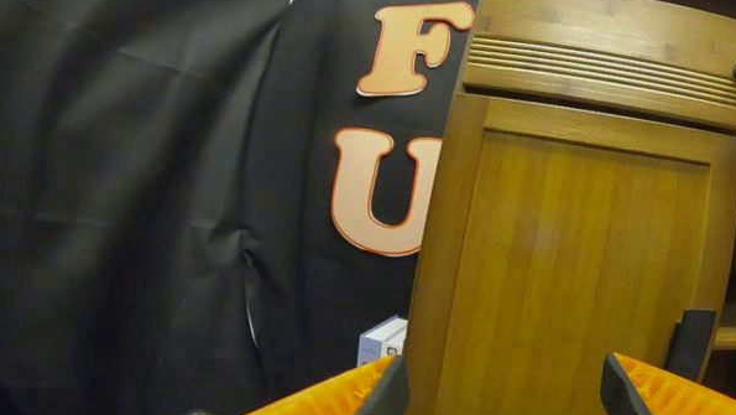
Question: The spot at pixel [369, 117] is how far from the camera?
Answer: 97.5 cm

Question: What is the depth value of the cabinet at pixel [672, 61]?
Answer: 25.3 cm

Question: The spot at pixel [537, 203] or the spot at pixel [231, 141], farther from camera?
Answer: The spot at pixel [231, 141]

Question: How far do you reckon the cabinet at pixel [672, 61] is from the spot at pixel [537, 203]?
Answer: 20.1 cm

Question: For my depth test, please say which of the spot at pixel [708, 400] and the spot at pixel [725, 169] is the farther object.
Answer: The spot at pixel [725, 169]

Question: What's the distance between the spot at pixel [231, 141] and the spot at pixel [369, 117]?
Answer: 35.6 cm

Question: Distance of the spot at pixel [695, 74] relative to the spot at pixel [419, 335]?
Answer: 36.7 cm

